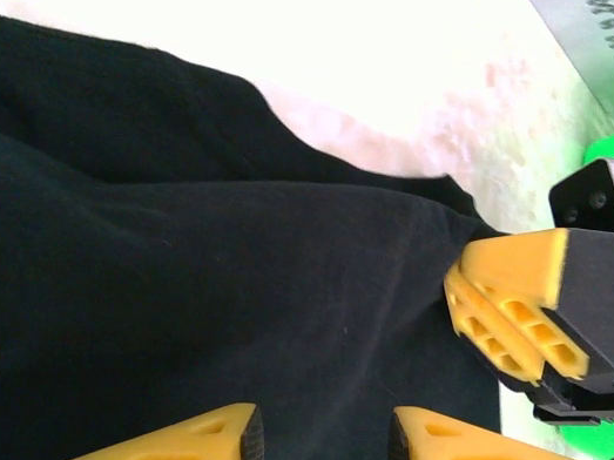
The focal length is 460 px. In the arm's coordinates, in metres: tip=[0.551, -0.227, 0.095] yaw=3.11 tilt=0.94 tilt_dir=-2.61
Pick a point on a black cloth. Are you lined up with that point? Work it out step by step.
Black cloth: at (169, 262)
Spot straight below the gripper: (163, 374)
Offset right in the picture ≈ 0.002 m
Offset up in the picture ≈ 0.033 m
Picture right, in the arm's axes = (cos(yaw), sin(yaw)) = (cos(3.11), sin(3.11)) = (-1.000, 0.032)
Picture up, in the arm's axes = (-sin(yaw), cos(yaw)) = (-0.032, -1.000)
Move = offset right × picture right + offset up × picture up = 0.002 × (-1.000, 0.032) + 0.033 × (-0.032, -1.000) = (-0.003, -0.033) m
Target = tip + move = (0.551, -0.227) + (-0.003, -0.033) = (0.548, -0.260) m
Length of the move = √((-0.003)² + (-0.033)²) = 0.033 m
Lined up (within 0.02 m)? 0.033 ≥ 0.02, so no
